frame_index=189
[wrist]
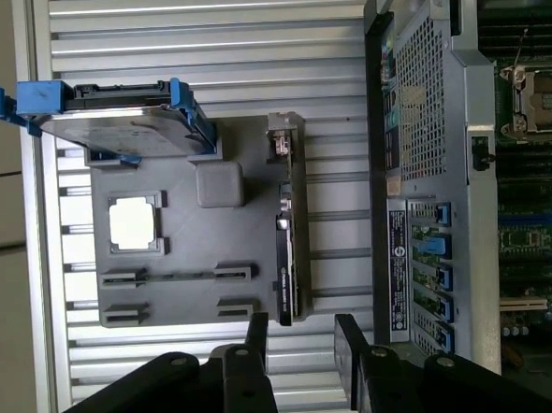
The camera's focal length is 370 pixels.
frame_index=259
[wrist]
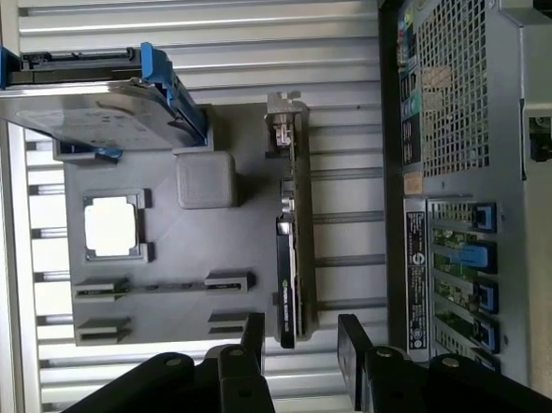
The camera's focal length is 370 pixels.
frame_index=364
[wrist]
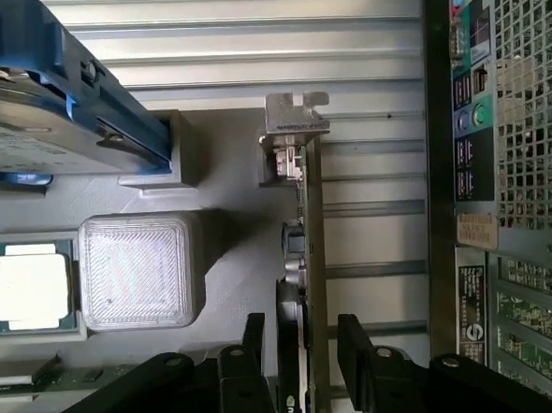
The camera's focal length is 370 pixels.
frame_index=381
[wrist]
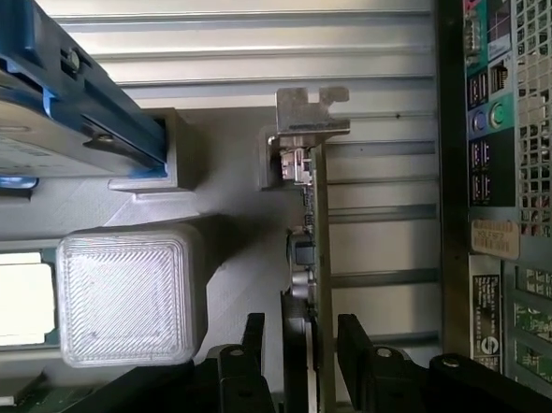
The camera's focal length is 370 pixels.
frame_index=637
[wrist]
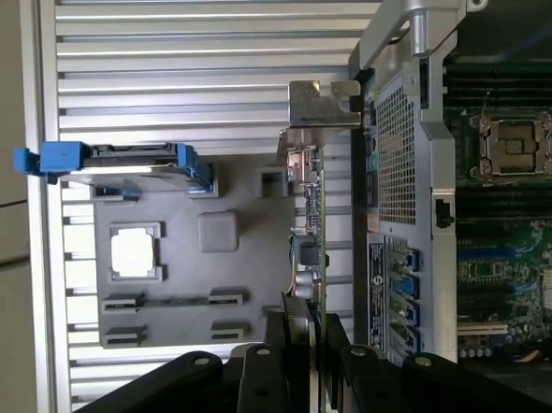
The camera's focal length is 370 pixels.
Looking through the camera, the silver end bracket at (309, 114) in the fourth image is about 3.7 inches away.
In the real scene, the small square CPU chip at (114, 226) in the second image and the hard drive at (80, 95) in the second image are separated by 6.0 inches, point to point.
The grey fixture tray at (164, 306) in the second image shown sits 12.8 inches from the camera.
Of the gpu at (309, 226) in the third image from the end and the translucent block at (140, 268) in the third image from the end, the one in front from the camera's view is the translucent block.
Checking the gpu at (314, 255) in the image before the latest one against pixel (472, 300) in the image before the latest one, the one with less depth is the gpu at (314, 255) in the image before the latest one.
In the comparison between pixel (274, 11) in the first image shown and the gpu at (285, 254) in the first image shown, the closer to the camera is the gpu at (285, 254) in the first image shown.
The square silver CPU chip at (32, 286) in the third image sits 8.3 inches from the camera.
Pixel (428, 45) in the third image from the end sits 8.5 inches from the camera.
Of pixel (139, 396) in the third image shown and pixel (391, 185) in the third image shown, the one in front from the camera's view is pixel (139, 396) in the third image shown.
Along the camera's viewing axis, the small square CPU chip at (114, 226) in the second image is 12.2 inches out.
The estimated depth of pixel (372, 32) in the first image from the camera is 13.9 inches.
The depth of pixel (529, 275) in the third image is 7.4 inches.
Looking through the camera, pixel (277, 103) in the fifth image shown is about 16.2 inches away.
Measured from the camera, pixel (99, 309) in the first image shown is 14.6 inches away.
